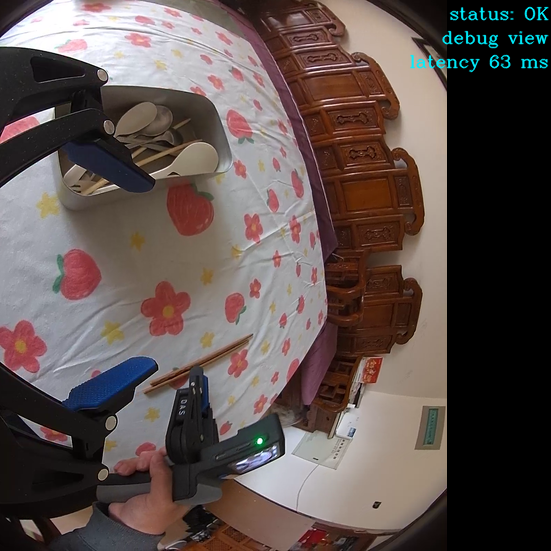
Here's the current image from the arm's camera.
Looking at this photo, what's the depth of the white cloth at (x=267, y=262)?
40.3 cm
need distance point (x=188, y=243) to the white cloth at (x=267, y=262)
19.0 cm
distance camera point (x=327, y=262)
100.6 cm
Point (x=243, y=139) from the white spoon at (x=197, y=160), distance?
17.4 cm
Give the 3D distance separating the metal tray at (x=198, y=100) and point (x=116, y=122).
11.2 cm
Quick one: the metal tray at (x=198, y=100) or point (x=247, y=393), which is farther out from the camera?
Point (x=247, y=393)
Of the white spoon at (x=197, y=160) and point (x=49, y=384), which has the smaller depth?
Point (x=49, y=384)
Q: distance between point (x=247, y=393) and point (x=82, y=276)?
37.0 cm
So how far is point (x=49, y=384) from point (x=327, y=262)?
117.0 cm
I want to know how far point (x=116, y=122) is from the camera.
18.7 cm
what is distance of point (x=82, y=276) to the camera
18.3 cm
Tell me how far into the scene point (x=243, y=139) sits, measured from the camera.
34.7 cm
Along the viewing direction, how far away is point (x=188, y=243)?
27.3 cm
